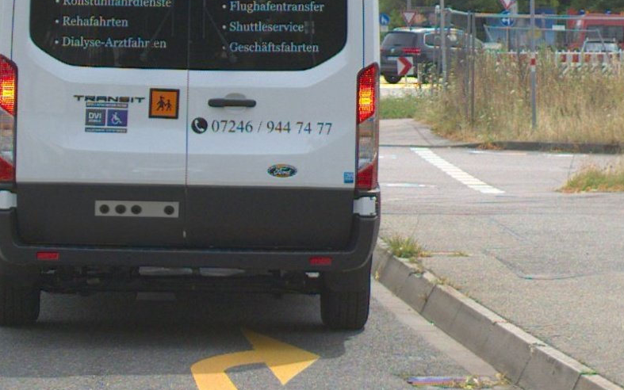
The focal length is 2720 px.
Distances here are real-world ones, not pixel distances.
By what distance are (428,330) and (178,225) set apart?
2168 mm

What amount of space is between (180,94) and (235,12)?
0.48 m

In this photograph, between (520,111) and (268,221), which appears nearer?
(268,221)

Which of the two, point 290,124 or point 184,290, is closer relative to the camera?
point 290,124

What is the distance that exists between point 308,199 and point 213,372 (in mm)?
961

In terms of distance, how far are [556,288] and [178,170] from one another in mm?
3188

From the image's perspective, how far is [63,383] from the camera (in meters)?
12.3

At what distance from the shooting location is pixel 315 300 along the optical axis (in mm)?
14200

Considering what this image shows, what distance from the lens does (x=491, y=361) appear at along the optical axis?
44.1 ft

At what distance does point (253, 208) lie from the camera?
512 inches

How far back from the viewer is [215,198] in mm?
13016

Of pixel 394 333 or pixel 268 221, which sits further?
pixel 394 333

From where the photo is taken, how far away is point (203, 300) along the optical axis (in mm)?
14149

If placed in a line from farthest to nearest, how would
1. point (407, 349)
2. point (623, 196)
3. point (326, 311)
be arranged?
point (623, 196)
point (407, 349)
point (326, 311)

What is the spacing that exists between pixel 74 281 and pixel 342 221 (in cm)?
166

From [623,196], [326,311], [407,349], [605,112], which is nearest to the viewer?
[326,311]

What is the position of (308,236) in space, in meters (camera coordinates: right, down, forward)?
(-0.02, 0.20, 13.04)

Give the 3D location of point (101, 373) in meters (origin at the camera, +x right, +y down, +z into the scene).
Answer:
(-0.97, 0.82, 12.58)

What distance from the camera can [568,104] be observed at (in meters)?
42.3

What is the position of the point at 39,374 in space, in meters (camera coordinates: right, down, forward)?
(-1.26, 0.82, 12.57)

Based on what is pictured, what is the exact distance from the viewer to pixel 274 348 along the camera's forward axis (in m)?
13.7

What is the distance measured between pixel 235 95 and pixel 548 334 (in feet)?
6.25

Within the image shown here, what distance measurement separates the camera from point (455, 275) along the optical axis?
1605 centimetres
